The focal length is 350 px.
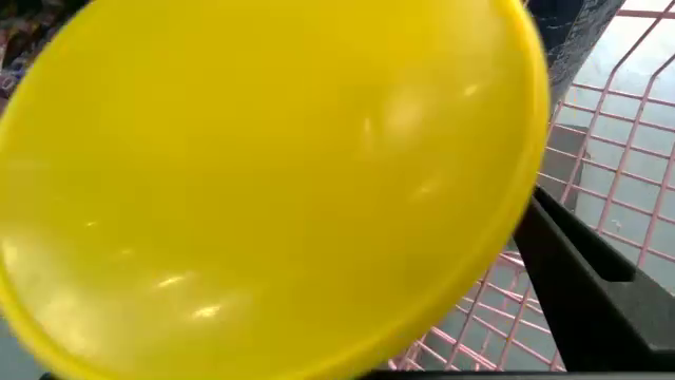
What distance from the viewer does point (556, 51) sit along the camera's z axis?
4.58 inches

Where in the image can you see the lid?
[274,178]

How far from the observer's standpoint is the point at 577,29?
0.108 metres
